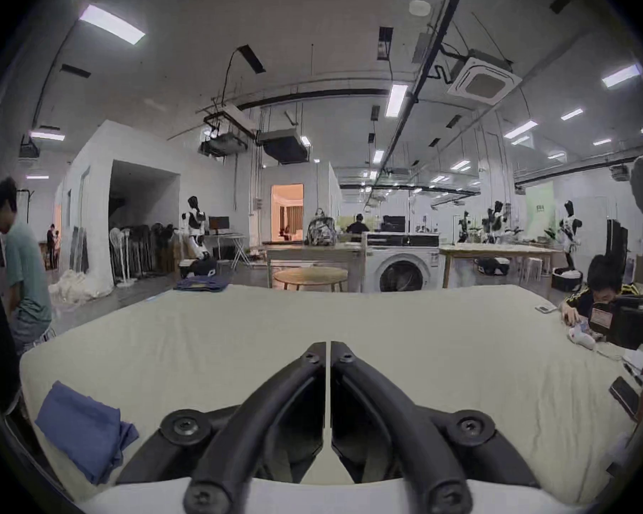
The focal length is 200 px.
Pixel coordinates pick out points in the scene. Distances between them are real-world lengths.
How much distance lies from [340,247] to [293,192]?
5.579 m

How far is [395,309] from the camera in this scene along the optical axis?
76.0 centimetres

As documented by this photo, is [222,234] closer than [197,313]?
No

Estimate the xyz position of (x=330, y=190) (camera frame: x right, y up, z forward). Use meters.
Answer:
(0.283, 2.193, 6.420)

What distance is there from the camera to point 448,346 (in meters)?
0.461

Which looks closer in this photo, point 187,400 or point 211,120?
point 187,400

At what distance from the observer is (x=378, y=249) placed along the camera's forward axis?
4.694 ft

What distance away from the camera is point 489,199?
15.710 feet

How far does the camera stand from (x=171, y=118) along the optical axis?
162.83 inches

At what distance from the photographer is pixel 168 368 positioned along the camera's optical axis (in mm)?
337

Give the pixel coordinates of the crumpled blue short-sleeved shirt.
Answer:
(84, 428)

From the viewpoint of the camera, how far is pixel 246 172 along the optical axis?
222.55 inches

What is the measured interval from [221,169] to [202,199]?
4.337ft

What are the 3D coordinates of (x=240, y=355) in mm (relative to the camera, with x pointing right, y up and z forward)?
(-204, -248, 446)

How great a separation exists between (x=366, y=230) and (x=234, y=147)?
459.8 centimetres

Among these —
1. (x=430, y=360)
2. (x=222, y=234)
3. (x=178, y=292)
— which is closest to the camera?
(x=430, y=360)

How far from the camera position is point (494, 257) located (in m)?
1.300

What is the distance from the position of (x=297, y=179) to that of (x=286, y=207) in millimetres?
1049
